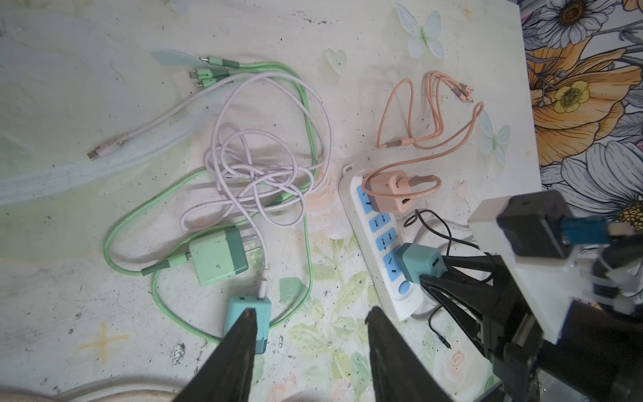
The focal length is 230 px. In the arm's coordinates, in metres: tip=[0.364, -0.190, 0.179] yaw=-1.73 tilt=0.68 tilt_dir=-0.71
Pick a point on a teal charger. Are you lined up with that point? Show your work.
Teal charger: at (239, 302)
Going straight down, the gripper lands at: (250, 258)
Error right in the image ≈ -0.013 m
Error up in the image ≈ -0.035 m
Image right, in the arm's axes = (cos(yaw), sin(yaw)) = (cos(-1.73), sin(-1.73)) = (-0.159, -0.987)
Image up, in the arm's axes = (-sin(yaw), cos(yaw)) = (0.987, -0.159)
Move = error right * image right + error up * image up = -0.013 * (-0.159, -0.987) + (-0.035) * (0.987, -0.159) = (-0.032, 0.018) m
Goal = tip + move = (0.364, -0.190) + (-0.032, 0.018) = (0.332, -0.172) m
Length of the move = sqrt((-0.032)^2 + 0.018^2) = 0.037 m
Lined up (within 0.02 m)? 0.037 >= 0.02, so no
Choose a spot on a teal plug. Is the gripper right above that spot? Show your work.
Teal plug: at (418, 258)
Going straight down, the gripper lands at: (250, 258)
Error right in the image ≈ 0.171 m
Error up in the image ≈ -0.002 m
Image right, in the arm's axes = (cos(yaw), sin(yaw)) = (cos(-1.73), sin(-1.73)) = (-0.159, -0.987)
Image up, in the arm's axes = (-sin(yaw), cos(yaw)) = (0.987, -0.159)
Move = error right * image right + error up * image up = 0.171 * (-0.159, -0.987) + (-0.002) * (0.987, -0.159) = (-0.029, -0.168) m
Goal = tip + move = (0.364, -0.190) + (-0.029, -0.168) = (0.335, -0.358) m
Length of the move = sqrt((-0.029)^2 + (-0.168)^2) = 0.170 m
Lined up (within 0.02 m)? 0.170 >= 0.02, so no
